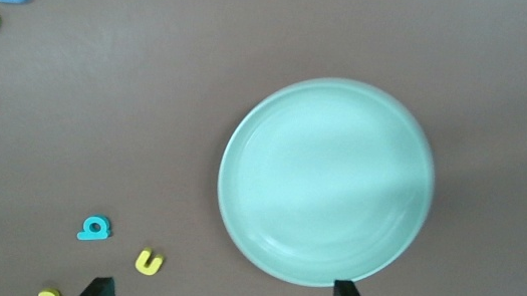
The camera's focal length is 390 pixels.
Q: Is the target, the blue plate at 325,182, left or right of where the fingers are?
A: Right.
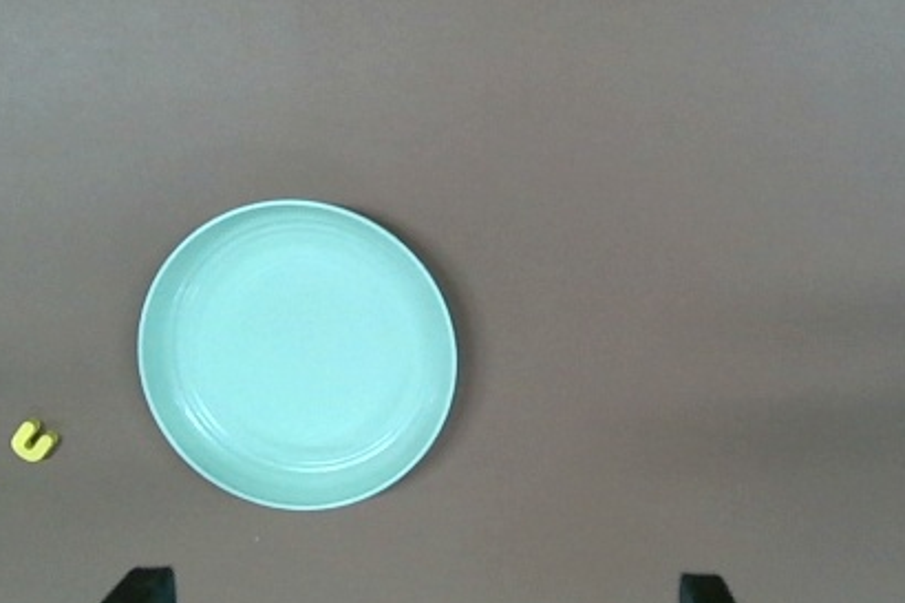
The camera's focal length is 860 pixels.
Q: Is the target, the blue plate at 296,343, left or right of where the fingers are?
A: Left.
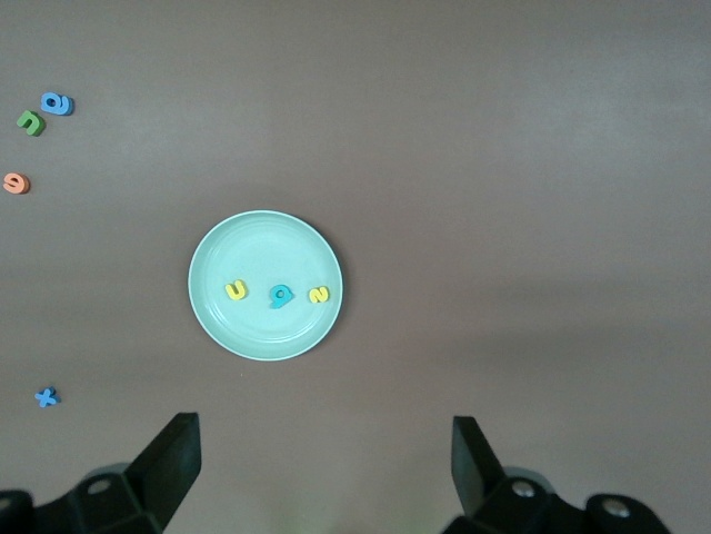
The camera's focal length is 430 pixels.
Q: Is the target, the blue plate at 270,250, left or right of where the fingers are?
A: Left.
